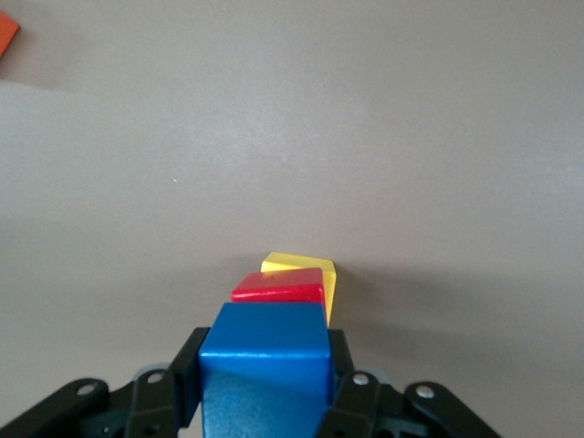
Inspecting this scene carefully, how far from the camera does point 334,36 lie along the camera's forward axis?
0.270 metres

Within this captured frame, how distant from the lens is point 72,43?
0.939 ft

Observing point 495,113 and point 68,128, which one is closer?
point 495,113

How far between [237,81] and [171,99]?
0.056 metres

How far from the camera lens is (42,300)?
0.299m

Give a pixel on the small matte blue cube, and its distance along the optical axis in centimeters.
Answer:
[265,366], 13.2 centimeters

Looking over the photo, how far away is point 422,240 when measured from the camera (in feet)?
0.898

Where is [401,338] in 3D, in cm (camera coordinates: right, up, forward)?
(8.5, -9.4, 27.9)

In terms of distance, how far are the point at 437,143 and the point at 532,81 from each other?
83mm

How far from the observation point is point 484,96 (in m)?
0.265

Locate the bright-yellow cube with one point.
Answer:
(310, 262)

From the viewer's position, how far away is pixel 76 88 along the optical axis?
0.288 metres

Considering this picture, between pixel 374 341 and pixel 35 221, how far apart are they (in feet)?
0.982

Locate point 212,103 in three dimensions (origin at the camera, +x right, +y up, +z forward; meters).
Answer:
(-0.065, 0.093, 0.280)

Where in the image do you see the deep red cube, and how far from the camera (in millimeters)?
(278, 285), 191 millimeters

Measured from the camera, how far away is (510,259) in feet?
0.885

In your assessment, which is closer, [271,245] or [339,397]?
[339,397]

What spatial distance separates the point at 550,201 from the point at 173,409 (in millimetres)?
291

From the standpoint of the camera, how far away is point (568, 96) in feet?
0.855
